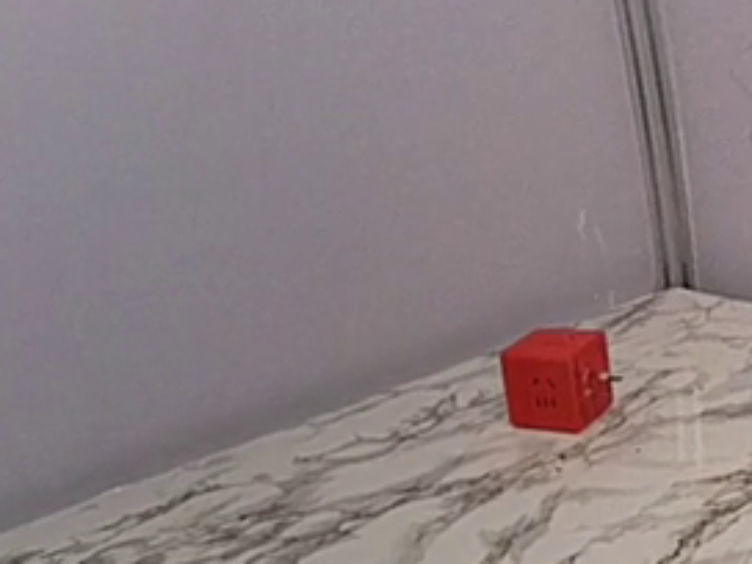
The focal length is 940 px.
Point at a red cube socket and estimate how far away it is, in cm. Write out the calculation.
Location: (557, 371)
Edges: (504, 381), (609, 381)
Span in pixels = 609 − 504 = 105 px
True span ≈ 7.7 cm
Distance from the camera = focal length × true span / span in pixels = 940 × 7.7 / 105 = 68.9 cm
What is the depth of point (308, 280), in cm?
79.8
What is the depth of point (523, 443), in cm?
66.0
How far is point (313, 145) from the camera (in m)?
0.776
